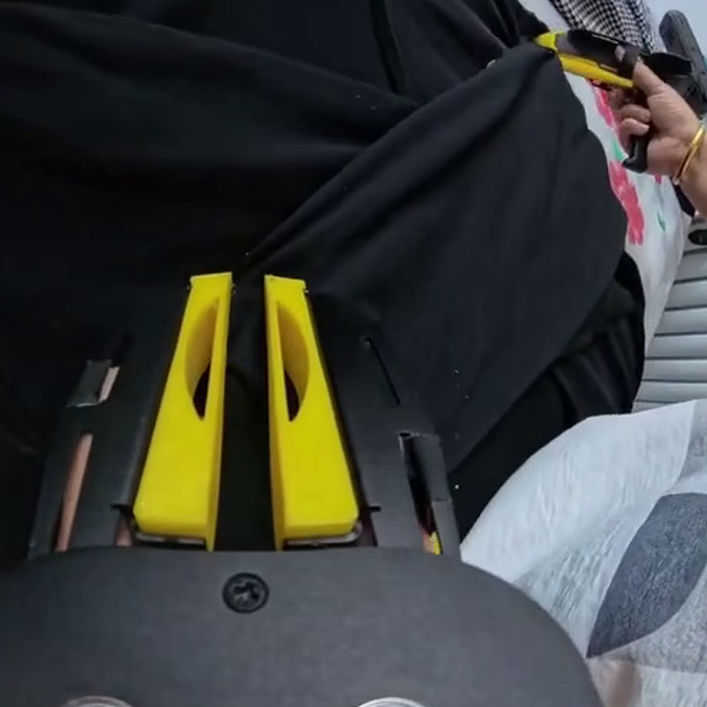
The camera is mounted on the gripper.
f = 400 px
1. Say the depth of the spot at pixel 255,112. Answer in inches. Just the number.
7.0
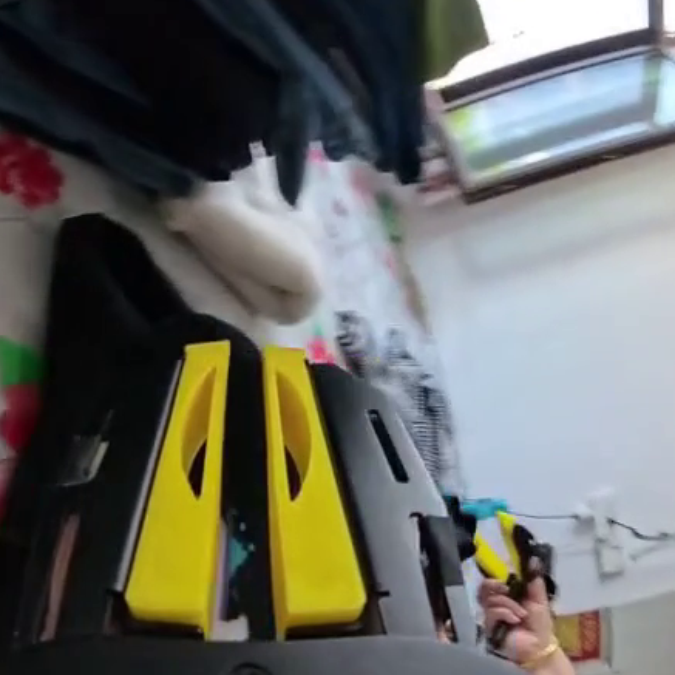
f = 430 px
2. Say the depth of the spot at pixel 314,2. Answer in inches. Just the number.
9.6
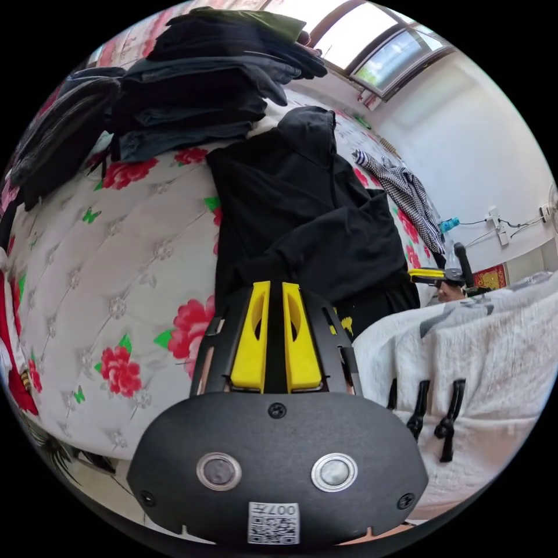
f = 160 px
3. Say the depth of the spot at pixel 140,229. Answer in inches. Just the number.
9.3
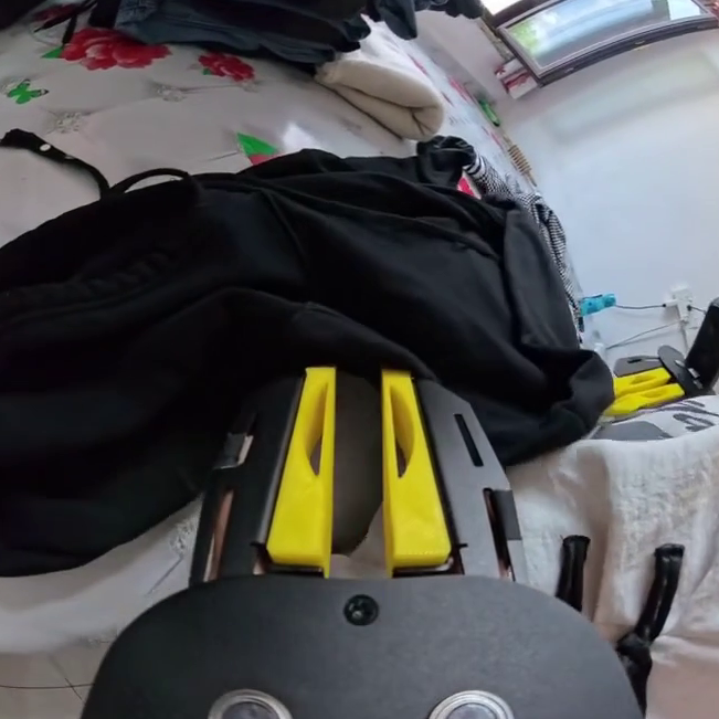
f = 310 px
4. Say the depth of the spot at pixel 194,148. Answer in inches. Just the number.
10.5
